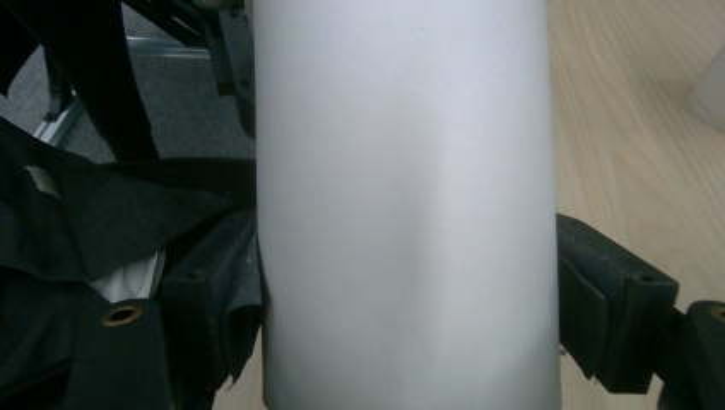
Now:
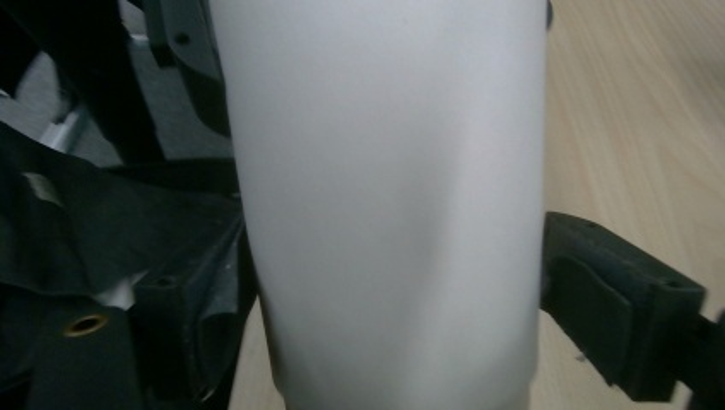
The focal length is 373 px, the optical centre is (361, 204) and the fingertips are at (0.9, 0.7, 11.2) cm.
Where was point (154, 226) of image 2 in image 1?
[150, 220]
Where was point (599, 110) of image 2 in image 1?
[563, 120]
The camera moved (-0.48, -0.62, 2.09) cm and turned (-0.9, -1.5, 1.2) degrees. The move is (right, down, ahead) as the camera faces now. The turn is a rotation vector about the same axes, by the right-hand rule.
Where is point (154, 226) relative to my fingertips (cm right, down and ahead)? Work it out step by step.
Match in image 1: (150, 220)
Lens distortion: small
Without the rotation = (150, 220) rotated by (0.9, 1.5, -1.2) degrees = (163, 218)
Parallax in x = 163 − 154 = 9 px, too small to triangulate
Depth by eye ≈ 30.3 cm
Right of the camera ≈ -17.0 cm
Down from the camera ≈ 1.8 cm
From the fingertips = (right, down, depth) − fingertips = (-17.0, 1.8, 30.3) − (0.9, 0.7, 11.2) = (-17.9, 1.1, 19.1) cm
Would closing now pinch that exact spot? no
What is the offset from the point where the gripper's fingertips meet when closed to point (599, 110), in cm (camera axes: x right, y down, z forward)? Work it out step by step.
Match in image 1: (563, 120)
Lens distortion: small
Without the rotation = (563, 120) rotated by (0.9, 1.5, -1.2) degrees = (575, 108)
Parallax in x = 575 − 599 = -24 px
Pixels from centre = 575 − 361 = 214 px
Depth = (focal length × move right − pixels from centre × move ahead) ÷ parallax = (373 × (-0.48) − 214 × 2.09) ÷ (-24) = (-179.04 − 447.26) ÷ (-24) = -626.3 ÷ (-24) = 26.1 cm
Right of the camera ≈ 16.8 cm
Down from the camera ≈ -6.7 cm
From the fingertips = (right, down, depth) − fingertips = (16.8, -6.7, 26.1) − (0.9, 0.7, 11.2) = (15.9, -7.4, 14.9) cm
Would closing now pinch that exact spot? no
